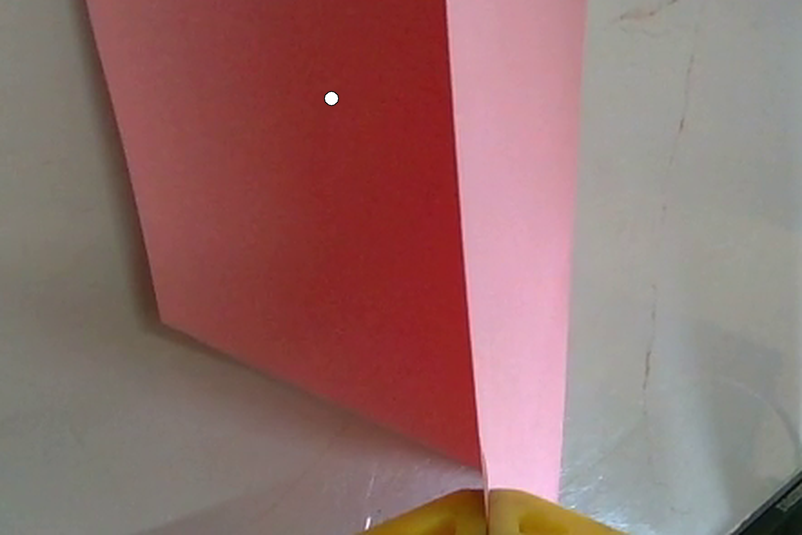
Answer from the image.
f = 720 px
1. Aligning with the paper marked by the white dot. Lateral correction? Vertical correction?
Left: 0.017 m, then up: 0.055 m.
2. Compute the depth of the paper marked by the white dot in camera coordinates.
Roughly 0.076 m.
